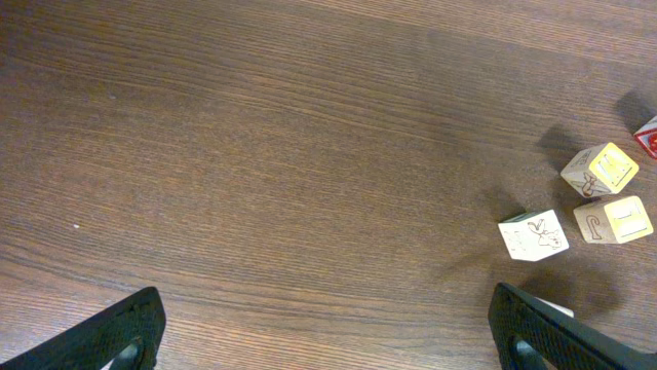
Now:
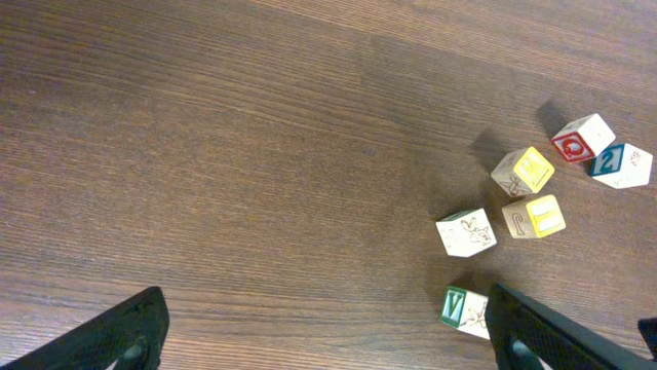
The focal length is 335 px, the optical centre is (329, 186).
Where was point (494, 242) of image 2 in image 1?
[566, 246]
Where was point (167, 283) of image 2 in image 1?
[229, 276]
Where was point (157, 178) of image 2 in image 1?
[220, 176]
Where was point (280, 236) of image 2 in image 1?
[336, 235]
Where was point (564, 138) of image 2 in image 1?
[650, 132]
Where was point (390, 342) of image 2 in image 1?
[449, 348]
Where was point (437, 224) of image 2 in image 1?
[500, 226]
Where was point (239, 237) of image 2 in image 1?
[296, 235]
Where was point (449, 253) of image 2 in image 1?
[513, 256]
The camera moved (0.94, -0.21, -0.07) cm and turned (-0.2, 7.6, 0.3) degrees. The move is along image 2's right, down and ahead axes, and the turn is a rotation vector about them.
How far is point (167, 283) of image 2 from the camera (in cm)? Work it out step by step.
In image 1: (229, 276)
Lens distortion: small
Without the rotation = (229, 276) rotated by (0.2, -7.6, -0.3) degrees = (179, 280)
Disparity in x = 179 - 167 = 12 px
Pixels from centre = 179 - 329 = -150 px
Depth = (focal length × move right - pixels from centre × move ahead) / disparity = (335 × 0.94 - (-150) × (-0.07)) / 12 = (314.9 - 10.5) / 12 = 304.4 / 12 = 25.4 cm
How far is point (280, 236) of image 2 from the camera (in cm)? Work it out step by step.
In image 1: (336, 235)
Lens distortion: small
Without the rotation = (336, 235) rotated by (0.2, -7.6, -0.3) degrees = (292, 234)
Disparity in x = 292 - 280 = 12 px
Pixels from centre = 292 - 329 = -37 px
Depth = (focal length × move right - pixels from centre × move ahead) / disparity = (335 × 0.94 - (-37) × (-0.07)) / 12 = (314.9 - 2.59) / 12 = 312.31 / 12 = 26.0 cm
